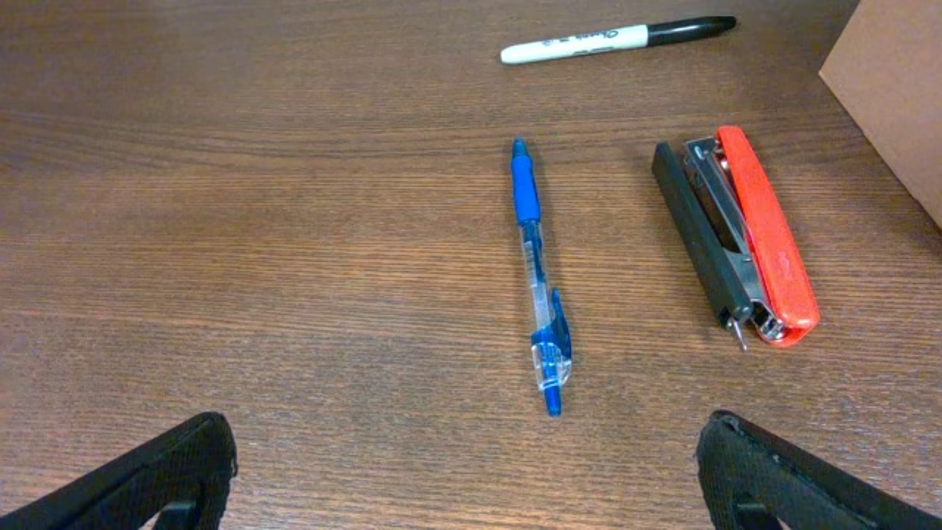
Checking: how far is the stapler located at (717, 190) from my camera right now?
20.8 centimetres
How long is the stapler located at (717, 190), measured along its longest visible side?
10.0 centimetres
